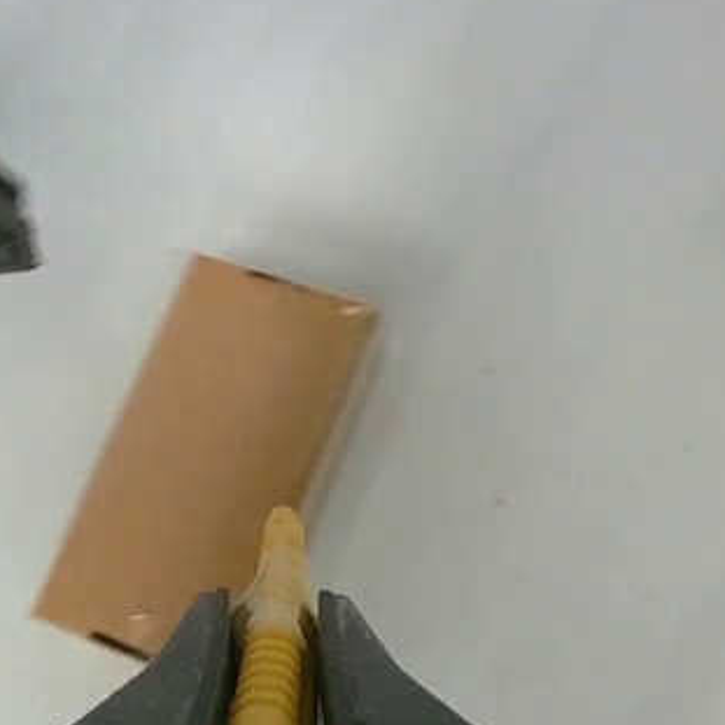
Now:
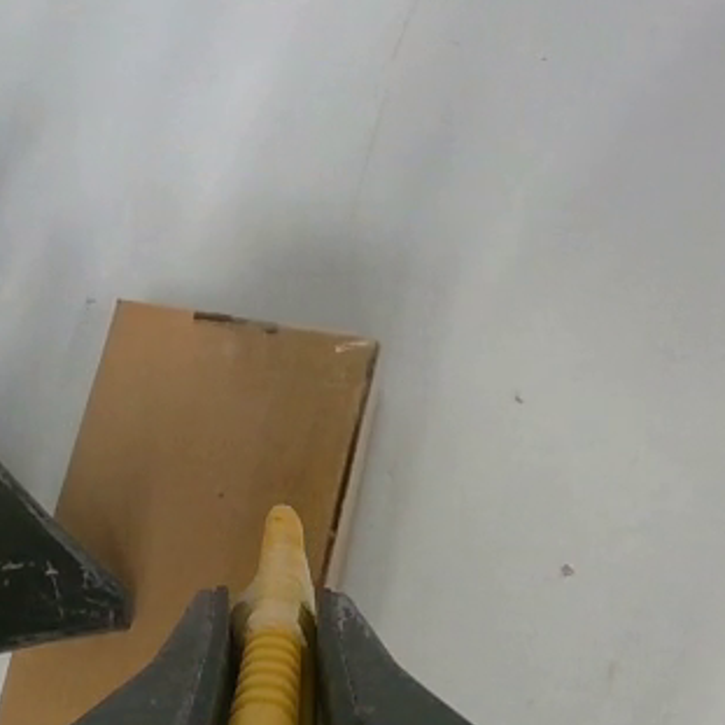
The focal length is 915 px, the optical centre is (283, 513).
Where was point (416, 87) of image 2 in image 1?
[448, 114]
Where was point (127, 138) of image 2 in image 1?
[217, 126]
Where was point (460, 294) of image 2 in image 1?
[454, 283]
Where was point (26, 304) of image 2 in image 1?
[122, 247]
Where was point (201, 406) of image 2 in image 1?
[240, 340]
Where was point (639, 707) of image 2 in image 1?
[533, 607]
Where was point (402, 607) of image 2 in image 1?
[370, 512]
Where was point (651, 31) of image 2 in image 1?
[640, 92]
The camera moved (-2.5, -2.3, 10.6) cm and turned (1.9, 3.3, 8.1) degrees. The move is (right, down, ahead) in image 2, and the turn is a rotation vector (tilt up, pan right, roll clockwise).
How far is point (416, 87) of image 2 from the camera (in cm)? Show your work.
Same point in image 1: (448, 114)
Lens distortion: small
Without the rotation = (448, 114) rotated by (-1.9, -3.3, -8.1) degrees = (338, 137)
Parallax in x = 338 - 416 = -78 px
Pixels from centre = 338 - 283 = 55 px
Depth = (focal length * move right - pixels from centre * move ahead) / parallax = (915 * (-2.5) - 55 * 10.6) / (-78) = (-2287.5 - 583) / (-78) = -2870.5 / (-78) = 36.8 cm
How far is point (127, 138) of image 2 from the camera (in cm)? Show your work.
Same point in image 1: (217, 126)
Lens distortion: small
Without the rotation = (217, 126) rotated by (-1.9, -3.3, -8.1) degrees = (114, 175)
Parallax in y = 175 - 138 = 37 px
Pixels from centre = 175 - 513 = -338 px
Depth = (focal length * move down - pixels from centre * move ahead) / parallax = (915 * (-2.3) - (-338) * 10.6) / 37 = (-2104.5 - (-3582.8)) / 37 = 1478.3 / 37 = 40.0 cm
